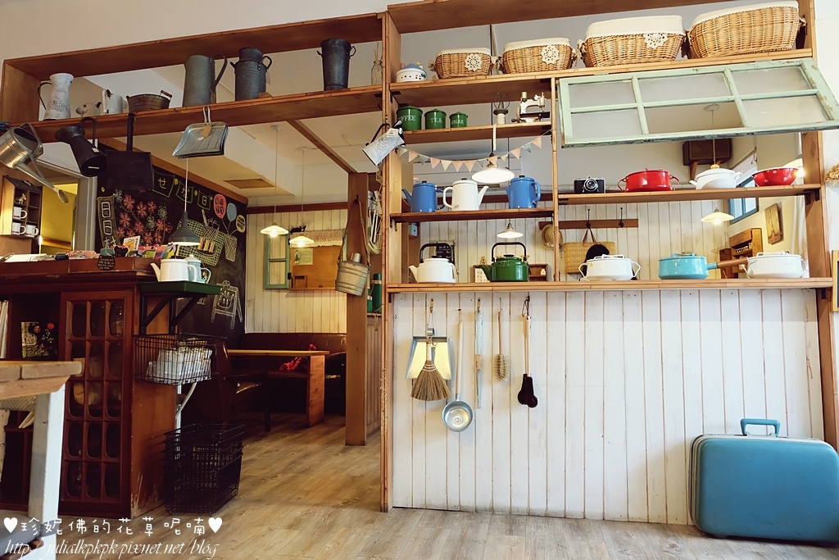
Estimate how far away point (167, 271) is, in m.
2.824
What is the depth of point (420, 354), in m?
2.850
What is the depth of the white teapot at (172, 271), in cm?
288.6
